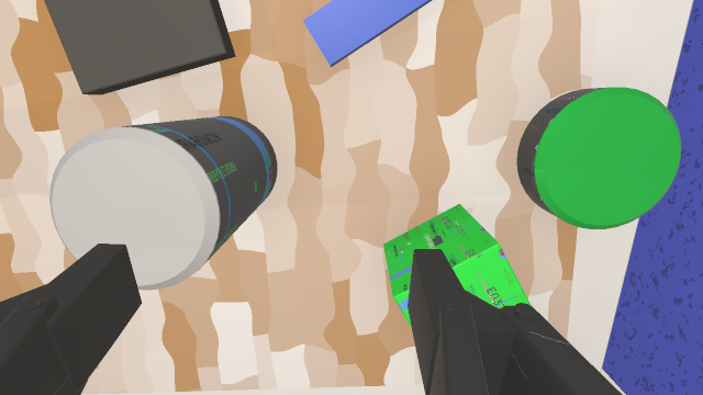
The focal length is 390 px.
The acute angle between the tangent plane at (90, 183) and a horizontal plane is 0 deg.
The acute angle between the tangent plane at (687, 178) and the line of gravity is 0 deg.
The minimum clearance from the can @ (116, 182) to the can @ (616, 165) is 15.9 cm.
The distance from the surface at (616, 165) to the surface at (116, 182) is 25.6 cm.
